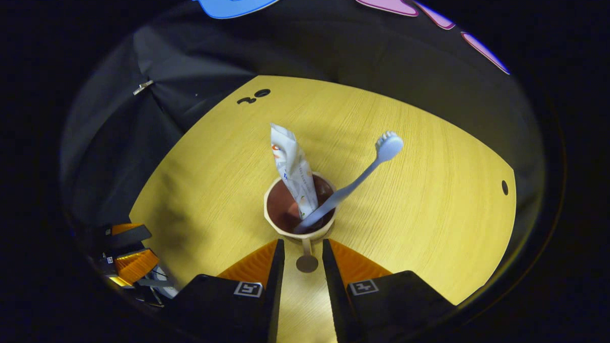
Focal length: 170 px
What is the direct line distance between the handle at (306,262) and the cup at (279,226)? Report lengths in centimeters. It comes to 5.0cm.
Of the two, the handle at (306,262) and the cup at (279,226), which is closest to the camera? The handle.
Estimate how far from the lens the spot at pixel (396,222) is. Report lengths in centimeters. 22.2cm or so.
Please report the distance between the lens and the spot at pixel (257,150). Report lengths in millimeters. I'd estimate 331mm.
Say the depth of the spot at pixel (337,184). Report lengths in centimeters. 27.0cm or so.
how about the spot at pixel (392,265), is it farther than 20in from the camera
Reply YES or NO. NO.
